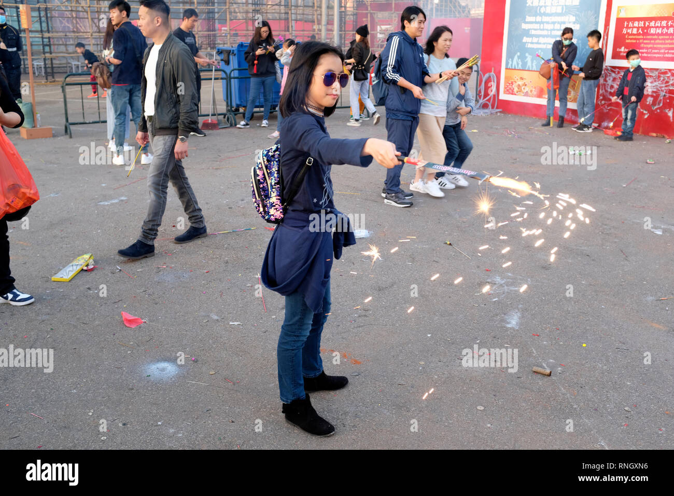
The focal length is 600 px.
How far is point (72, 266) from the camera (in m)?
5.082
